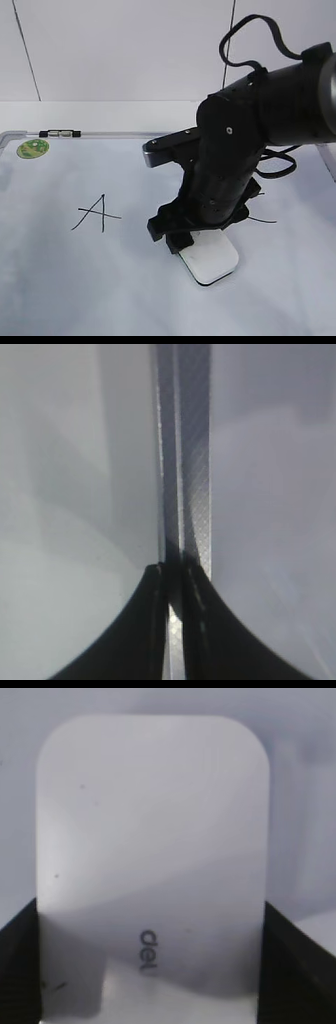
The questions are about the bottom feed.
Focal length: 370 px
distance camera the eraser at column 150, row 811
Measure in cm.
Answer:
Roughly 9.4cm from the viewpoint.
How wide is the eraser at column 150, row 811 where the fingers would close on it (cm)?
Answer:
About 5.8cm, judging by the image.
